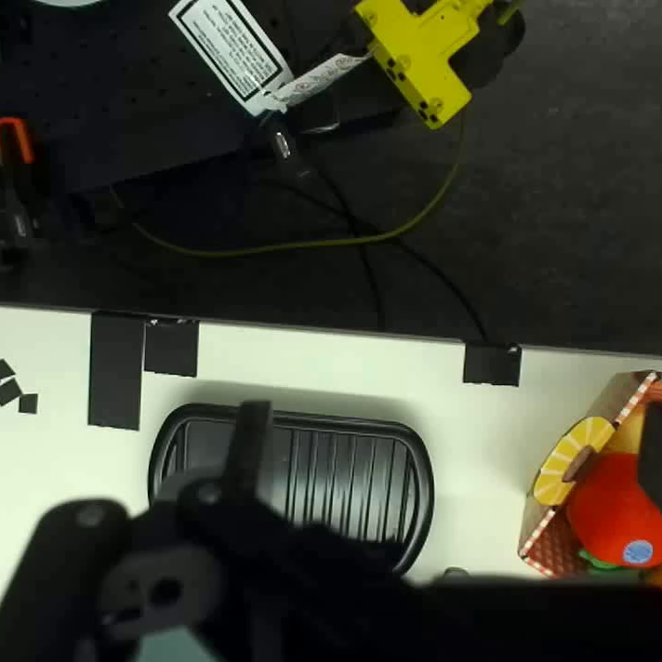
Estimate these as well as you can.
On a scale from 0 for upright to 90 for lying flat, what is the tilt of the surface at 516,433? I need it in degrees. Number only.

90

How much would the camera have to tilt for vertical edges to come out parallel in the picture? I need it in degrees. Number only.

77

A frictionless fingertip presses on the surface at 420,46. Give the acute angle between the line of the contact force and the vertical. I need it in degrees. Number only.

24

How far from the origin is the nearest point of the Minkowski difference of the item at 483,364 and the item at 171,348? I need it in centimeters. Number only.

24.0

